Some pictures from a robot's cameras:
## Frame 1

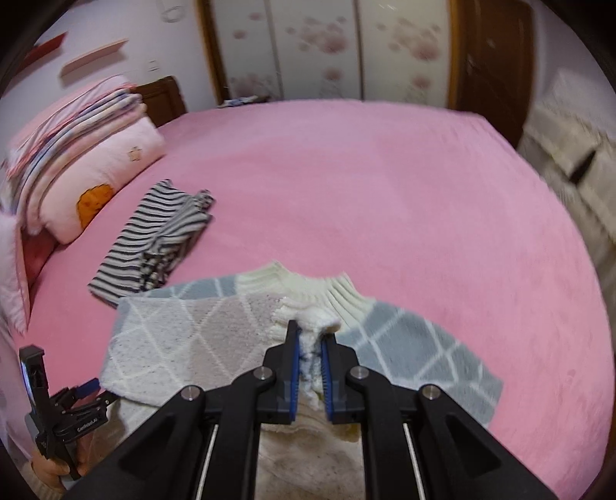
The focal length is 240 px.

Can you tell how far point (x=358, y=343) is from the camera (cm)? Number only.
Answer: 24.7
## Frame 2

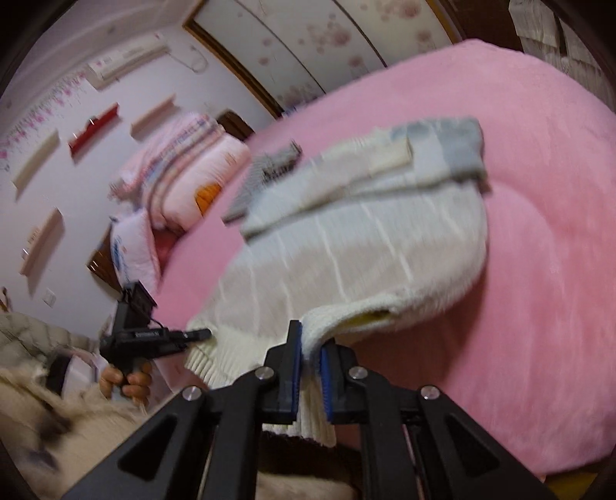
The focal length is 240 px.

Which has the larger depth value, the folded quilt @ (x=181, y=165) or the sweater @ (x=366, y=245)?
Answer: folded quilt
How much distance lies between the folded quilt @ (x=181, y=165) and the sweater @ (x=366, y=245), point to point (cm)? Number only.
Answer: 106.4
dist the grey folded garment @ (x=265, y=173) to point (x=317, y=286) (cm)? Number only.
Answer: 45.3
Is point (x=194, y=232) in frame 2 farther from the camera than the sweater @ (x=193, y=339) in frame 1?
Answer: yes
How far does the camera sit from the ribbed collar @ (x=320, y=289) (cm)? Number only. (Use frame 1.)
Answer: 29.7
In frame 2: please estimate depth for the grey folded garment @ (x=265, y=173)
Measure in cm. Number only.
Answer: 60.2
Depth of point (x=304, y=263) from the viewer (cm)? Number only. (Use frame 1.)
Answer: 33.4
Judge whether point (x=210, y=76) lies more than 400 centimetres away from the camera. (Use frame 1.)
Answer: no
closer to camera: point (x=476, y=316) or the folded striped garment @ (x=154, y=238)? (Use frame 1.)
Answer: point (x=476, y=316)
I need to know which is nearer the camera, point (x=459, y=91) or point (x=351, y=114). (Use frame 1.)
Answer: point (x=351, y=114)
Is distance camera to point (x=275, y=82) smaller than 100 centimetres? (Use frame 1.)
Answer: no
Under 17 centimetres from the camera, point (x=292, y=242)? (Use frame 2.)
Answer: no
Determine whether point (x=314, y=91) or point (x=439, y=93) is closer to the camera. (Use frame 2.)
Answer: point (x=439, y=93)
